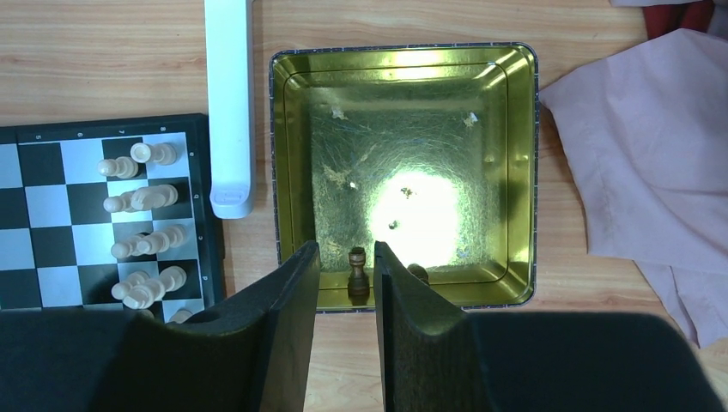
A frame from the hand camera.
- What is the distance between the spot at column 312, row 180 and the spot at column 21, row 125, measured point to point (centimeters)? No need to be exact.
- I'd say 22 centimeters.
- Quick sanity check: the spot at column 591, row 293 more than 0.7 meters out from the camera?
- no
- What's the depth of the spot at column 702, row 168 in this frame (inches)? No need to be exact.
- Roughly 10 inches.
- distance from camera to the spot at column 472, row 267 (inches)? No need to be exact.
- Approximately 11 inches.
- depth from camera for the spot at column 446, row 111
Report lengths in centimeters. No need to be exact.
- Its depth is about 28 centimeters.
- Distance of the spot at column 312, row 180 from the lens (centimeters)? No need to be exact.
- The camera is 29 centimeters from the spot at column 312, row 180.
